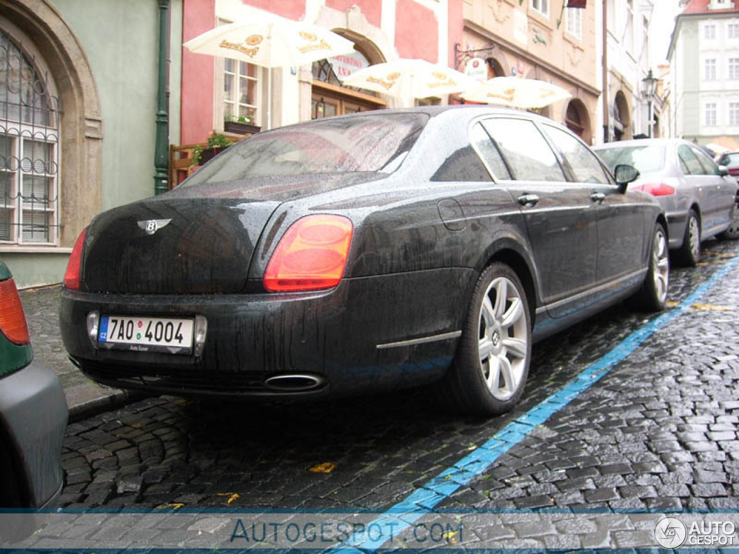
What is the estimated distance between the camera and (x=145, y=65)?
9.00 meters

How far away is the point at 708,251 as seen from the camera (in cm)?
1037

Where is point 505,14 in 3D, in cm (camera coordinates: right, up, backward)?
(324, 626, -1738)

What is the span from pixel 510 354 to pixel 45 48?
265 inches

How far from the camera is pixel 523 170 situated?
4168 mm

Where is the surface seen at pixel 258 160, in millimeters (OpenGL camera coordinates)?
(-578, 608, -3795)

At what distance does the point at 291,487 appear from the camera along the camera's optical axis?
279 centimetres

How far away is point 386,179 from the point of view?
10.3ft

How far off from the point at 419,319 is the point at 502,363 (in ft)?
2.52

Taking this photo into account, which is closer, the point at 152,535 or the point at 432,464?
the point at 152,535

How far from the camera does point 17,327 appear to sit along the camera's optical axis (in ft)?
6.64

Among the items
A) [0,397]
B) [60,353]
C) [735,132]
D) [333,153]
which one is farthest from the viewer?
[735,132]

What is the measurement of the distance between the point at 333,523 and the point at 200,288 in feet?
3.26

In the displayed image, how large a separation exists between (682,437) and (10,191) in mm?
7091

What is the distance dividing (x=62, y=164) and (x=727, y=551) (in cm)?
790

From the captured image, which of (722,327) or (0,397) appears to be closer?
(0,397)

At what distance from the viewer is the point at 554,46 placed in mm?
20609

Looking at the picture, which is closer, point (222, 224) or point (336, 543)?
point (336, 543)

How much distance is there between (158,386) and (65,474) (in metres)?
0.60

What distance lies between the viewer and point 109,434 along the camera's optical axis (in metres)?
3.58

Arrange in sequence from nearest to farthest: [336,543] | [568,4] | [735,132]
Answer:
[336,543]
[568,4]
[735,132]

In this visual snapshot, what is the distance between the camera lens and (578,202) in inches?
176

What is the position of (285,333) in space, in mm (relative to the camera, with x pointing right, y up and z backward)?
(-303, -203, -2627)
